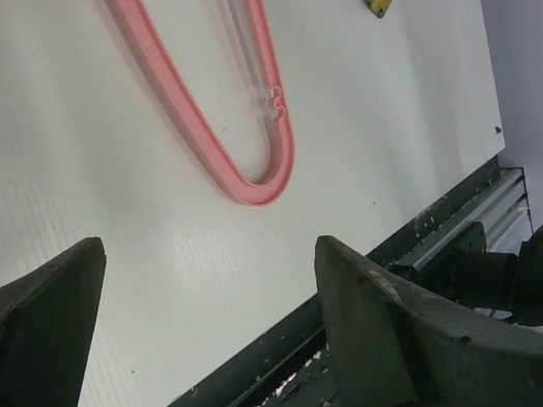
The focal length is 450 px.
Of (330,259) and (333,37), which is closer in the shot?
(330,259)

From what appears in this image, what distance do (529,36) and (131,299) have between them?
69.3 centimetres

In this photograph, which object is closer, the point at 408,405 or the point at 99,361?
the point at 408,405

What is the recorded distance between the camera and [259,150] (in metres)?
0.34

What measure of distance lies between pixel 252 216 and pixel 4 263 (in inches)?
6.71

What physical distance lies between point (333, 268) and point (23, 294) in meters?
0.08

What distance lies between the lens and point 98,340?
239 mm

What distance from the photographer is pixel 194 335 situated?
0.29 m

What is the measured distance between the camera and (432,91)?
0.55m

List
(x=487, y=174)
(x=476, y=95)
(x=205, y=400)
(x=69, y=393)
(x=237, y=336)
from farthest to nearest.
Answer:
(x=487, y=174) > (x=476, y=95) > (x=237, y=336) > (x=205, y=400) > (x=69, y=393)

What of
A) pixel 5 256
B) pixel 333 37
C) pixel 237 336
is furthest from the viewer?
pixel 333 37

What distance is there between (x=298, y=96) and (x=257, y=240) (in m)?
0.12

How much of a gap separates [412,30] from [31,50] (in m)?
0.43

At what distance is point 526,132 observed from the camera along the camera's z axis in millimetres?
736

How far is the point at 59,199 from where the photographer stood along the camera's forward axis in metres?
0.22

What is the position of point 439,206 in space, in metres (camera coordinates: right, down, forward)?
(0.198, 0.003, 0.563)

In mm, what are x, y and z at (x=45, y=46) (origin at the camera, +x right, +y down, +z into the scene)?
(-119, -83, 219)

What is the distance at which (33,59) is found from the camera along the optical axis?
0.704 ft

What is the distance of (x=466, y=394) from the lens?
66 millimetres

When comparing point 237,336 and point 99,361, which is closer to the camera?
point 99,361

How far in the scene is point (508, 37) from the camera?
27.70 inches

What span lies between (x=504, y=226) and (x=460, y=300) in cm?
22.4

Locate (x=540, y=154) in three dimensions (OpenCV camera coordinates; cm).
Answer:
(40.7, -7.5, 73.6)
